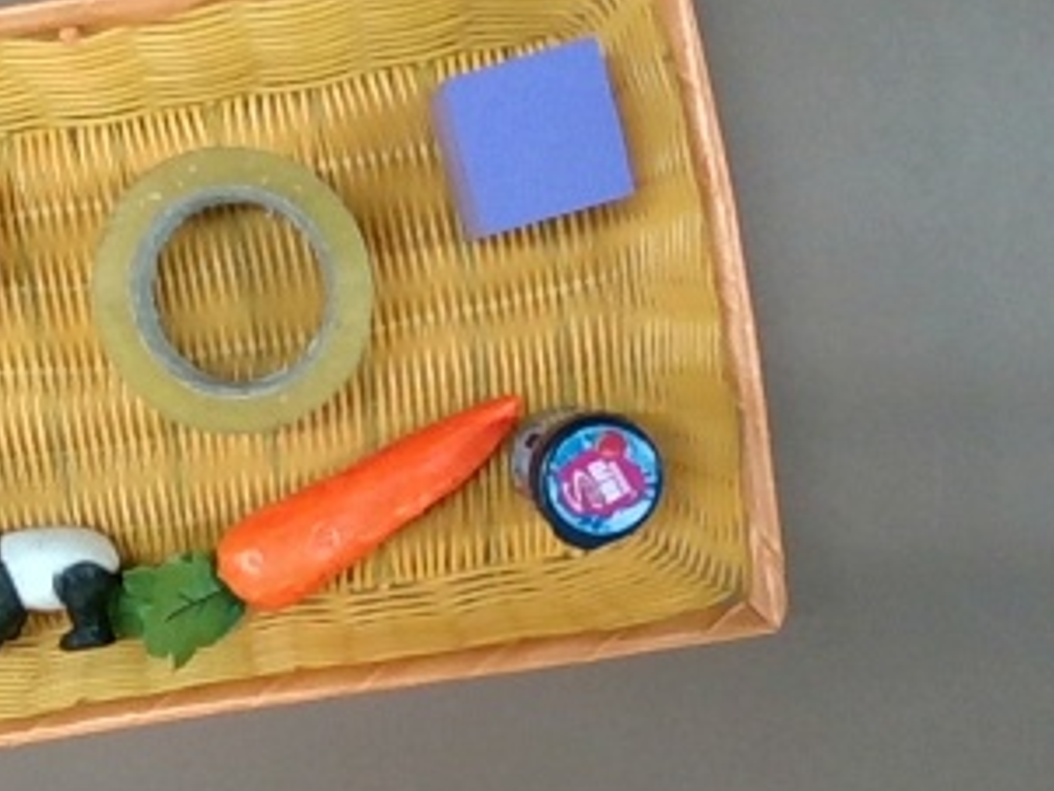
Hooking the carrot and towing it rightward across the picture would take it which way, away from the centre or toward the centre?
toward the centre
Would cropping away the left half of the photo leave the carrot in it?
no
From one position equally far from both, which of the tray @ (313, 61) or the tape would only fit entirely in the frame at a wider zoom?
the tray
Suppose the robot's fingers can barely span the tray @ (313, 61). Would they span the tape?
yes
